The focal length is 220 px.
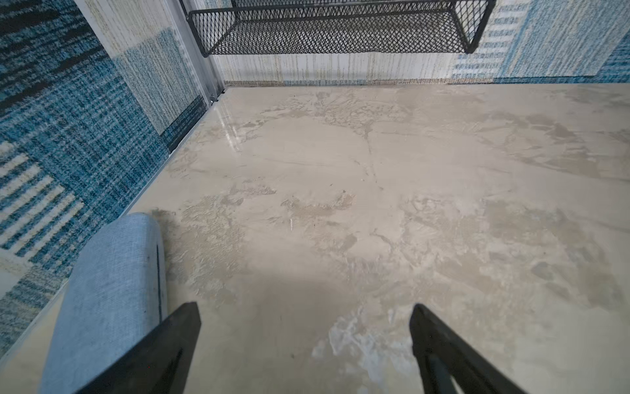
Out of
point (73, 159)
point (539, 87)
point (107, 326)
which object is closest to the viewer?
point (107, 326)

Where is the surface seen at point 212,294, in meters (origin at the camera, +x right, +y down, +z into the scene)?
(-0.074, 0.079, 0.180)

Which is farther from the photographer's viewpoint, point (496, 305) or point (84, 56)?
point (84, 56)

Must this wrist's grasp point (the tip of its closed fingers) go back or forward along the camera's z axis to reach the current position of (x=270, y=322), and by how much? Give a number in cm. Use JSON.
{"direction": "forward", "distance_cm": 6.8}

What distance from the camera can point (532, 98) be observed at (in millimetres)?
298

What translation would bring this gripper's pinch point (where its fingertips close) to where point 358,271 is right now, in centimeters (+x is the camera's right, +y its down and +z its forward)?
(4.5, 1.1, 8.5)

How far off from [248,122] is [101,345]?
0.910ft

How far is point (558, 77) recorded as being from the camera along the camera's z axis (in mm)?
344

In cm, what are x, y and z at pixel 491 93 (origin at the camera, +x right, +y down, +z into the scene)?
(27.2, -13.0, 31.7)

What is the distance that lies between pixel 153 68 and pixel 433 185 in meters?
0.42

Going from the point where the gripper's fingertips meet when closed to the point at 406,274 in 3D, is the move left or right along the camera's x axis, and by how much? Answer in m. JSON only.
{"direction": "right", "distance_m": 0.081}

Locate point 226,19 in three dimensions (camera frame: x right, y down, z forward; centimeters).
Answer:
(-12.1, -25.2, 34.8)

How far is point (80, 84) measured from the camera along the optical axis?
25.2cm

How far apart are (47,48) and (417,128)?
0.42 m

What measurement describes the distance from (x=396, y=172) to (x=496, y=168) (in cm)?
10.1

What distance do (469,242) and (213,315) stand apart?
215mm

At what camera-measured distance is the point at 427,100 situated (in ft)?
1.06

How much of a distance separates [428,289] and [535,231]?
0.11 metres

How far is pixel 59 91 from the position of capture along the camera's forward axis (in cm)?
23.5

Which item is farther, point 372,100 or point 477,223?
point 372,100

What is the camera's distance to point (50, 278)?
9.31 inches

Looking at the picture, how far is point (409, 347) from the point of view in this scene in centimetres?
14.4

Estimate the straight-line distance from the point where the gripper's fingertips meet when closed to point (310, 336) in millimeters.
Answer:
75

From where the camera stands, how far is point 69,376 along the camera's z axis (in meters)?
0.12

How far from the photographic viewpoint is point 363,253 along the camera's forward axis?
0.19 m

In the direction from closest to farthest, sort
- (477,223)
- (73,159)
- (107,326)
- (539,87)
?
(107,326)
(477,223)
(73,159)
(539,87)
